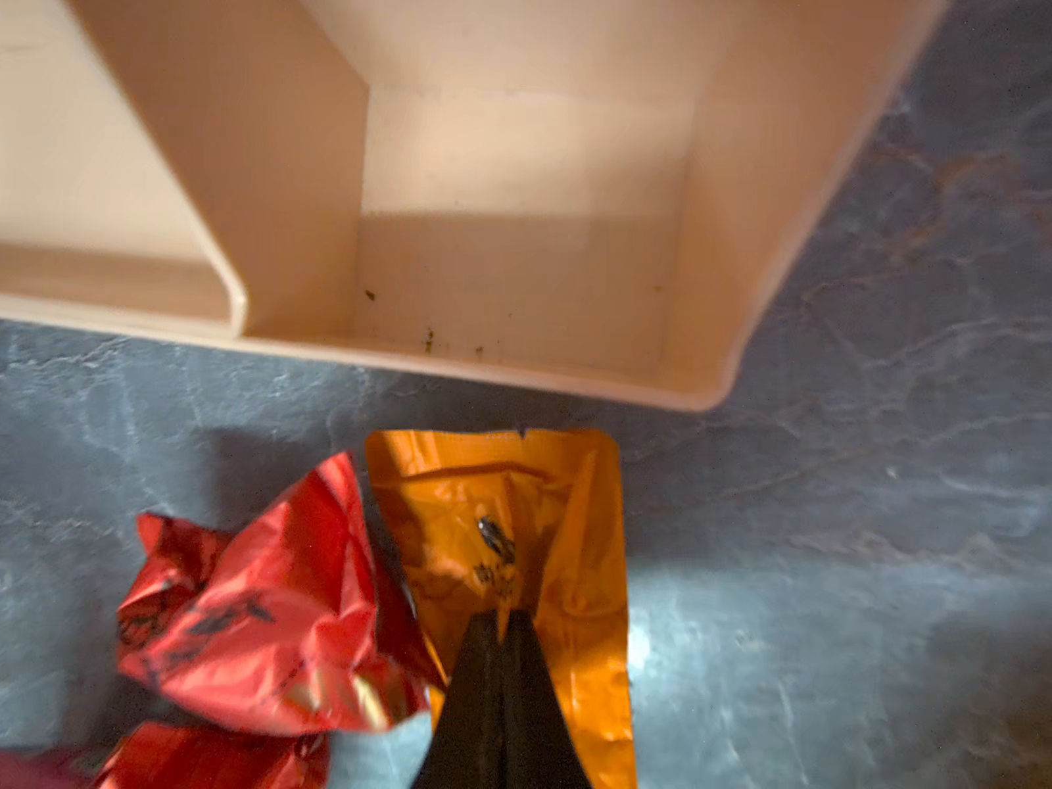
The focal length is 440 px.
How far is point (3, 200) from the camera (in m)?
0.10
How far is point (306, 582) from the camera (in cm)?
8.9
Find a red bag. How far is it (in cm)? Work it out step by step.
Position in the image: (270, 631)
Endpoints: (120, 667), (393, 582)
Span in pixels = sqrt((393 - 120)^2 + (667 - 582)^2) = 286 px
True span: about 6.1 cm
Distance from the camera = focal length * true span / span in pixels = 440 * 6.1 / 286 = 9.4 cm
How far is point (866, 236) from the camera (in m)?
0.10
